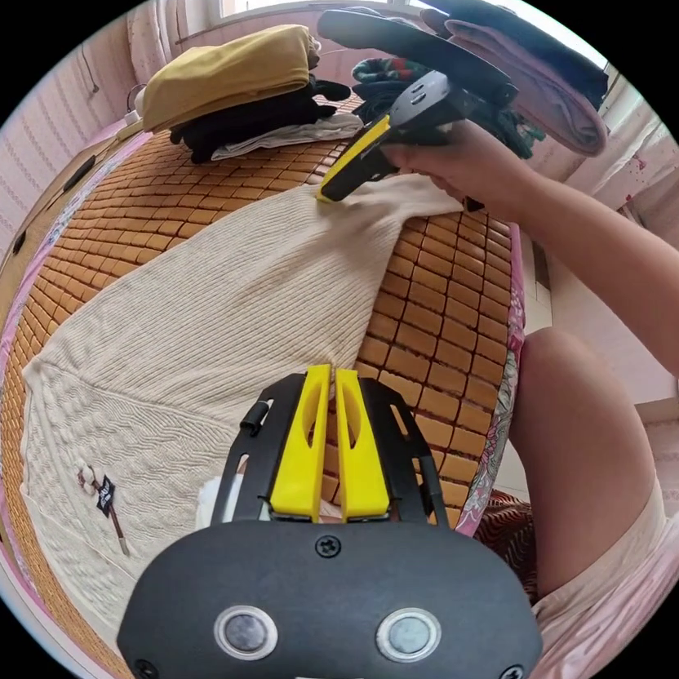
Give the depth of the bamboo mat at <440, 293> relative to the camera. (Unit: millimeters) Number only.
234
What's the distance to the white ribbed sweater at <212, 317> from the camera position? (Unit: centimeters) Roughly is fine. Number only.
20
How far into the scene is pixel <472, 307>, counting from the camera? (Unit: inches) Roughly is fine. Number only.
9
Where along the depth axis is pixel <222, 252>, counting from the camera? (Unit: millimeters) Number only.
223
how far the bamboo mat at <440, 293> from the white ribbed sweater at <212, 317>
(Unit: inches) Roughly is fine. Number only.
9
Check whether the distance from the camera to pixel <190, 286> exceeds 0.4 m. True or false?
False.
